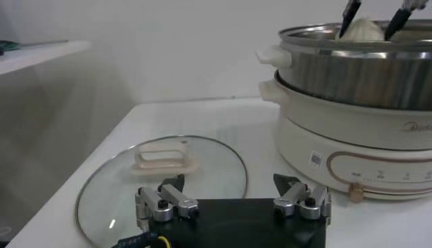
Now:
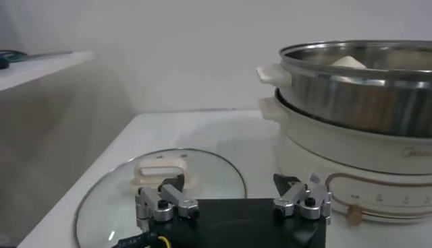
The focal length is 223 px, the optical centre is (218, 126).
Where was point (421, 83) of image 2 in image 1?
[423, 54]
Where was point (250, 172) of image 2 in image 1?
[251, 157]
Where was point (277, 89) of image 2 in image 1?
[277, 71]
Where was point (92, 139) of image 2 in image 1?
[92, 130]
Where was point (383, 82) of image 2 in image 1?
[385, 55]
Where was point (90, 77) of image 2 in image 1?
[87, 67]
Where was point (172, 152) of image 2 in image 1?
[172, 139]
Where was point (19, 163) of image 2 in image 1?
[20, 156]
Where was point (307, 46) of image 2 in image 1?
[306, 29]
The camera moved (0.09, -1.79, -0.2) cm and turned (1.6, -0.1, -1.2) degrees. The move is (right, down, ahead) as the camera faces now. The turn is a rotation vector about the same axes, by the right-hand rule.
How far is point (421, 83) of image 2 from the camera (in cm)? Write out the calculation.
In image 1: (423, 54)
Lens distortion: small
Corrected for the turn = (423, 54) rotated by (-1.6, 0.1, 1.2) degrees = (423, 65)
Parallax in y = 65 - 83 = -18 px
Pixels from centre = 65 - 126 = -61 px
Depth = (focal length · move down - pixels from centre · move ahead) / parallax = (223 · (-1.79) - (-61) · (-0.2)) / (-18) = (-399.17 - 12.2) / (-18) = -411.37 / (-18) = 22.9 cm
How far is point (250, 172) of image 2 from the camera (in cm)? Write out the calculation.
In image 1: (251, 157)
Lens distortion: small
Corrected for the turn = (251, 157) rotated by (-1.6, 0.1, 1.2) degrees = (251, 164)
Parallax in y = 164 - 172 = -8 px, too small to triangulate
Depth by eye ≈ 43.7 cm
